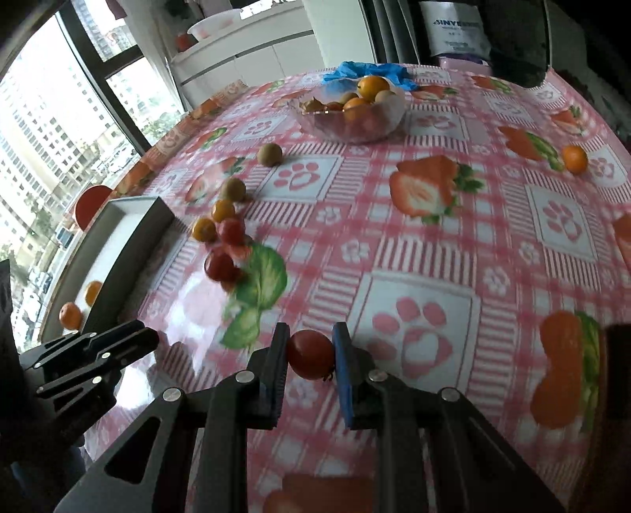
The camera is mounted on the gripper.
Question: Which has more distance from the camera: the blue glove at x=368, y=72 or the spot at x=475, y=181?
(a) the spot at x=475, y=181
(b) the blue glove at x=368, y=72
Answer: b

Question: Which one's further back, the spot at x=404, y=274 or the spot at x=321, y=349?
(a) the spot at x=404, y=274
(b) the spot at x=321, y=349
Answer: a

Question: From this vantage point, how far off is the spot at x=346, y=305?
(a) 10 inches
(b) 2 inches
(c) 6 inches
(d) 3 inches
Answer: c

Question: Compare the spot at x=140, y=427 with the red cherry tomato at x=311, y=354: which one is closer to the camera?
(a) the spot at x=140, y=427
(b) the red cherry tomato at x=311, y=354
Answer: a

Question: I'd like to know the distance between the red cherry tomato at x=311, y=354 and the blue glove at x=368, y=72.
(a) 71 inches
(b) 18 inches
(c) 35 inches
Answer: b

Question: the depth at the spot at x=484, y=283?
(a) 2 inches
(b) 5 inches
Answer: b

